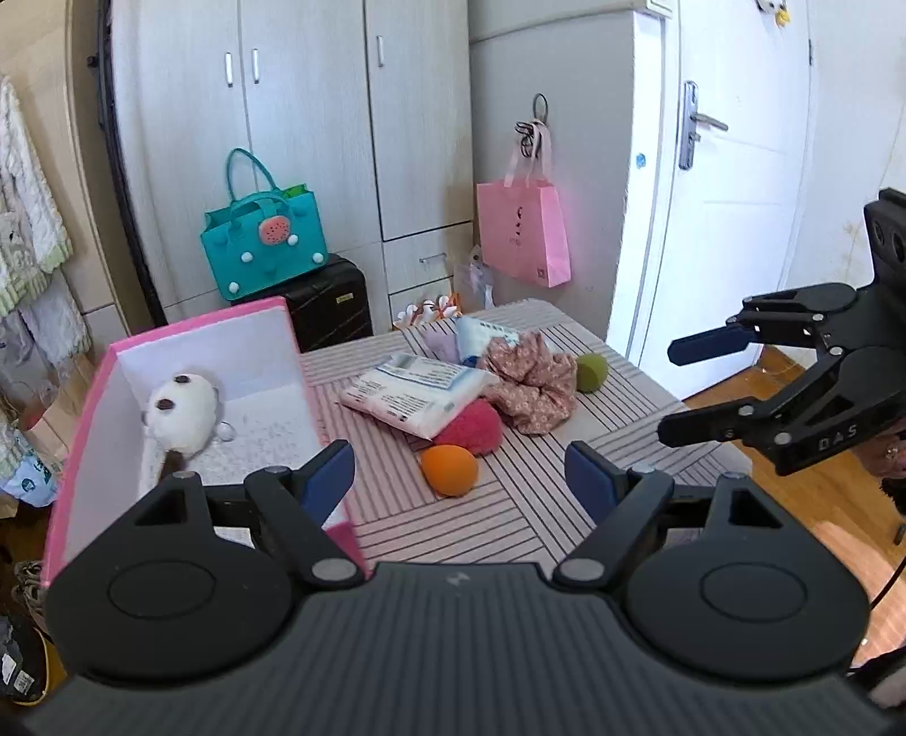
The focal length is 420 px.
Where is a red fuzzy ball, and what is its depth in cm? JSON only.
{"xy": [473, 427], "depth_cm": 35.4}
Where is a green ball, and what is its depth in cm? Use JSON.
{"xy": [592, 372], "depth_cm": 42.2}
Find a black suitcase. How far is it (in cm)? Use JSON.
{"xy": [334, 300], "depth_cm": 103.8}
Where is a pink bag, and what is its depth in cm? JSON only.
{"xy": [524, 237], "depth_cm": 108.2}
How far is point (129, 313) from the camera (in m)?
1.036
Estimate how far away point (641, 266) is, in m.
0.944
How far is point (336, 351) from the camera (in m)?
0.513
